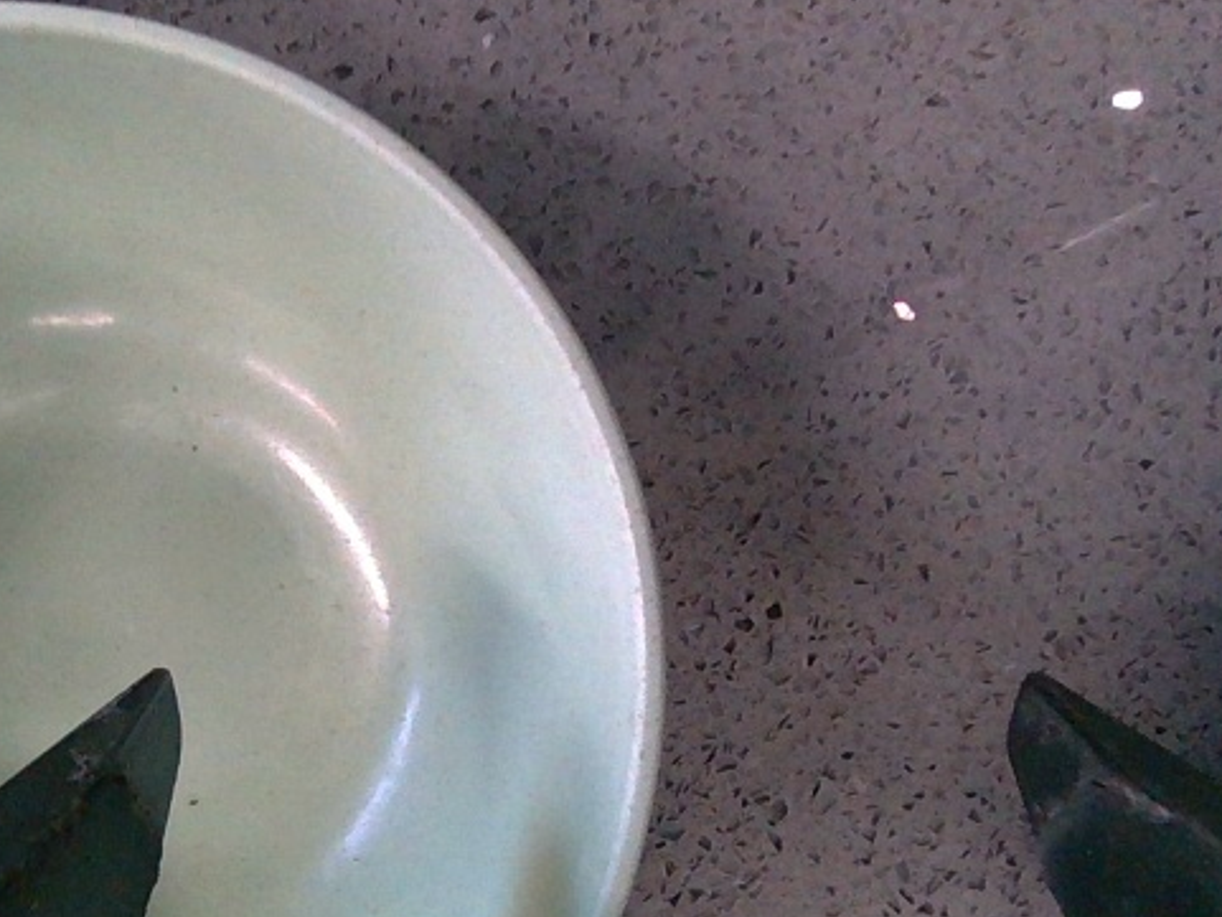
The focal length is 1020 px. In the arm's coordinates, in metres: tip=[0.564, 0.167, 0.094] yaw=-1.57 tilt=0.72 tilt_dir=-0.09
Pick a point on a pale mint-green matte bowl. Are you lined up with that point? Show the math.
Pale mint-green matte bowl: at (100, 364)
Going straight down, the gripper lands at: (531, 692)
Gap right in the picture: about -0.062 m
Gap up in the picture: about 0.046 m
Picture right, in the arm's axes = (cos(yaw), sin(yaw)) = (cos(-1.57), sin(-1.57)) = (0.001, -1.000)
Picture up, in the arm's axes = (-sin(yaw), cos(yaw)) = (1.000, 0.001)
Move = gap right * picture right + gap up * picture up = -0.062 * (0.001, -1.000) + 0.046 * (1.000, 0.001) = (0.046, 0.062) m
Goal = tip + move = (0.564, 0.167) + (0.046, 0.062) = (0.610, 0.229) m
Length of the move = sqrt(0.046^2 + 0.062^2) = 0.077 m
Lined up (within 0.02 m)? 0.077 >= 0.02, so no
